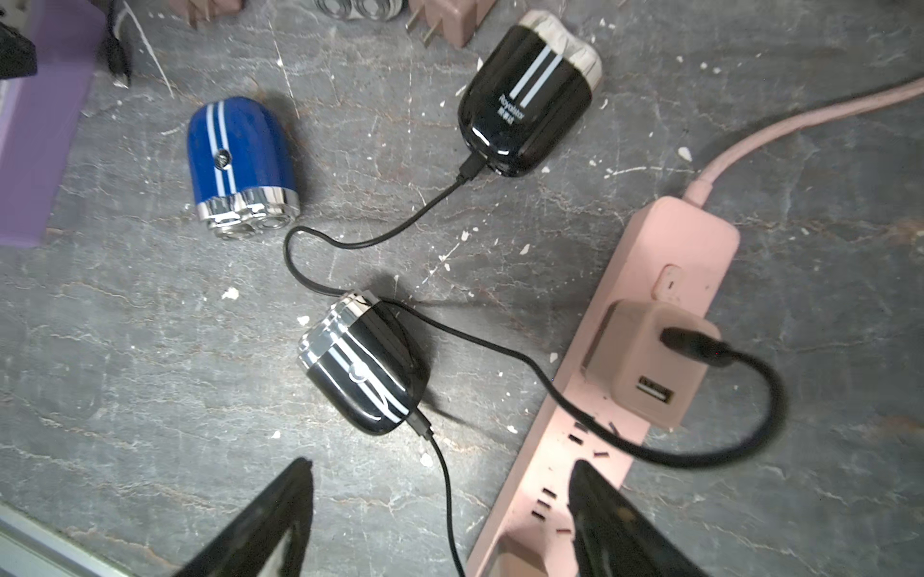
[INFO] gripper-frame in-plane TCP move to the pink power strip near column 664, row 239: 0.11 metres to the right, then 0.04 metres up
[INFO] required lateral move for the black shaver near column 365, row 364: left
[INFO] approach-axis distance from the gripper tips to the black shaver near column 365, row 364: 0.07 metres
